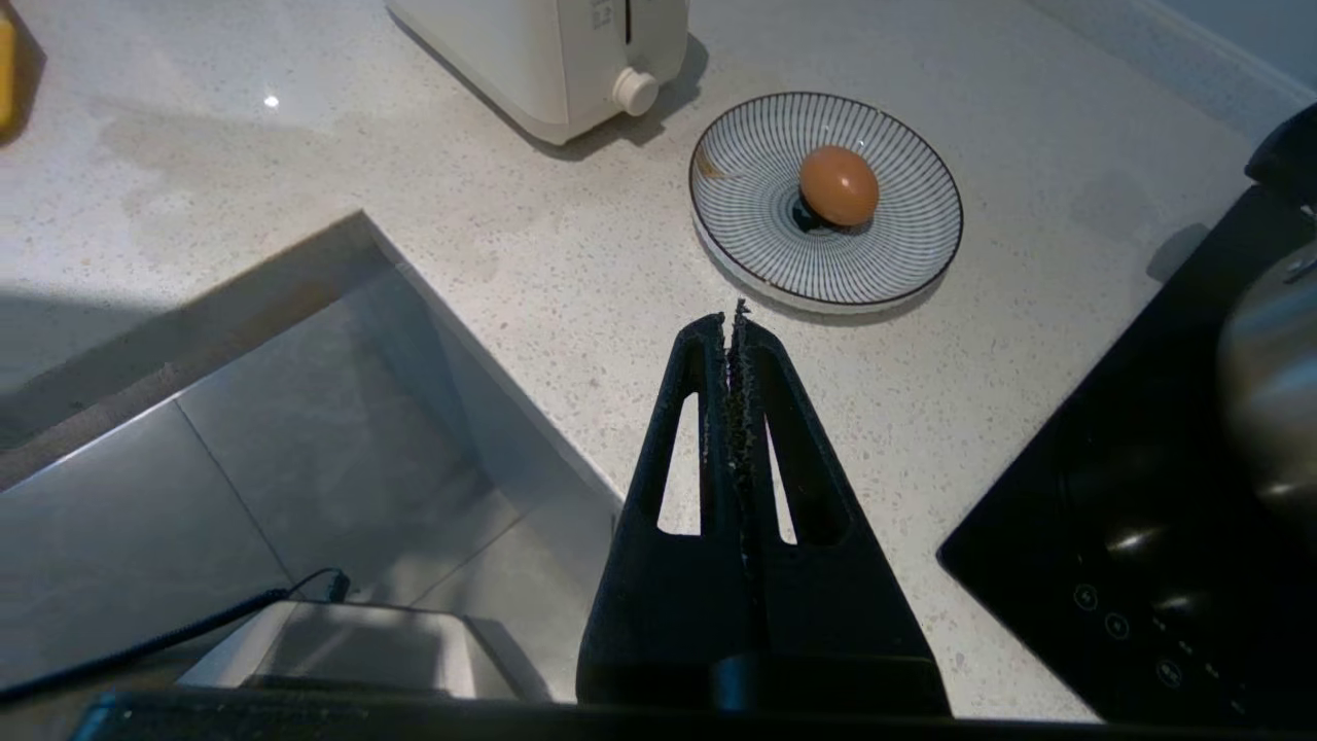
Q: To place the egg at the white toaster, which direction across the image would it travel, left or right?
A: left
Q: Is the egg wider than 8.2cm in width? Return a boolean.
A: false
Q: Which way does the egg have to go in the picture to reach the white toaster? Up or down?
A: up
